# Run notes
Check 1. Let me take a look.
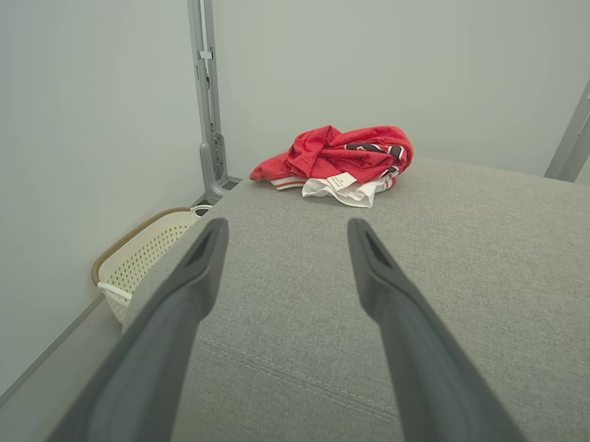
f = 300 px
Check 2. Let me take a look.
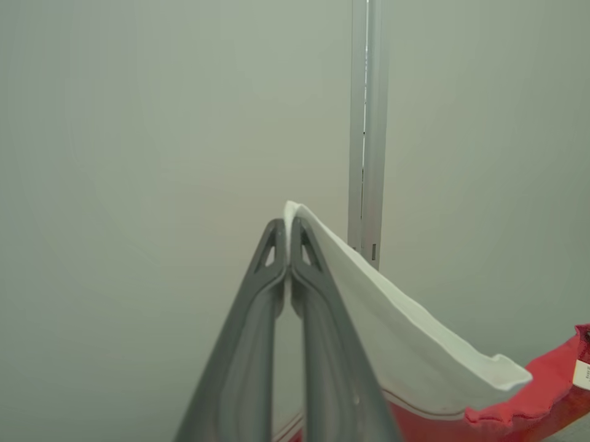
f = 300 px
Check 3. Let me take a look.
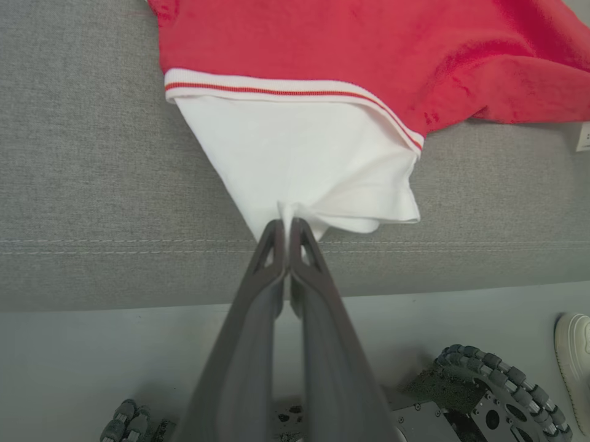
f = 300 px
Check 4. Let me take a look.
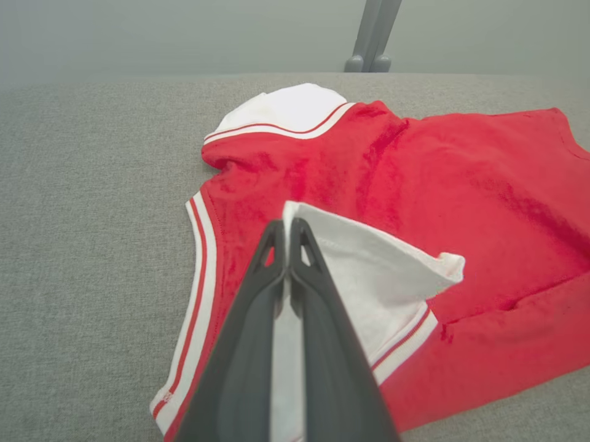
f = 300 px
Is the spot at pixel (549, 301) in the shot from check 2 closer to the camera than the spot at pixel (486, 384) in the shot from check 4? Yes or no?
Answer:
no
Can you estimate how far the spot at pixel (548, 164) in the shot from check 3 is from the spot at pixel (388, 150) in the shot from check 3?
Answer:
19.6 centimeters
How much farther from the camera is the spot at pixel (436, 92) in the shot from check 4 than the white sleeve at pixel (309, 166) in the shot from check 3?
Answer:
22.6 centimeters
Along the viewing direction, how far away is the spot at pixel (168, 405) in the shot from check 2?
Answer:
54.3 centimeters
